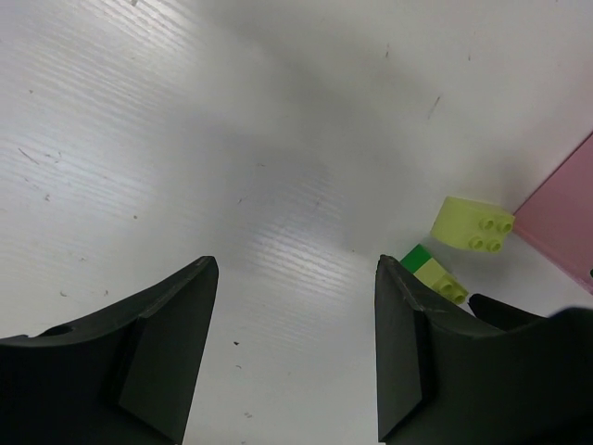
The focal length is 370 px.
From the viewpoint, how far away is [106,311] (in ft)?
0.307

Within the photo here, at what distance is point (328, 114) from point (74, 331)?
176mm

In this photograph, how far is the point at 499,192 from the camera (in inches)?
10.44

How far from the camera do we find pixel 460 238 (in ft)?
0.836

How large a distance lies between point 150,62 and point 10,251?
0.141 m

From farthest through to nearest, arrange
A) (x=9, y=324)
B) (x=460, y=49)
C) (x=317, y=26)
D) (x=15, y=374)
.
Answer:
(x=9, y=324)
(x=460, y=49)
(x=317, y=26)
(x=15, y=374)

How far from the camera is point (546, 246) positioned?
244mm

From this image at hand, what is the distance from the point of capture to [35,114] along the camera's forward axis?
0.185m

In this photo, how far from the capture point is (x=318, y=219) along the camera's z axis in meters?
0.246

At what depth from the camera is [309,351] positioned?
303 mm

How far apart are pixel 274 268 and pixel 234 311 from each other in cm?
4.7

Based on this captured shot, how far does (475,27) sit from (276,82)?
4.72 inches

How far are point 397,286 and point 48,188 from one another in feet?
0.648

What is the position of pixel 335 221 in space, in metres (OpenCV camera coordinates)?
(0.027, -0.003, 0.249)

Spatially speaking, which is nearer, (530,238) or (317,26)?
(317,26)

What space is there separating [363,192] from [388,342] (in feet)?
0.471

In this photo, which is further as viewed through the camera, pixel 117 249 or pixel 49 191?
pixel 117 249

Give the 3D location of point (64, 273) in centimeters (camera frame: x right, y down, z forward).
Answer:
(-14.7, 3.0, 22.8)

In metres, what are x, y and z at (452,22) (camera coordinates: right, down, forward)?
(0.088, -0.115, 0.204)

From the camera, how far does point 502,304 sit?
0.806 feet

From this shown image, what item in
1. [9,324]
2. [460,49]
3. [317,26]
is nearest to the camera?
[317,26]

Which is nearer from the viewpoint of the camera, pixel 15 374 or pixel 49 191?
pixel 15 374

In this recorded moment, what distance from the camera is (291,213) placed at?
240 millimetres
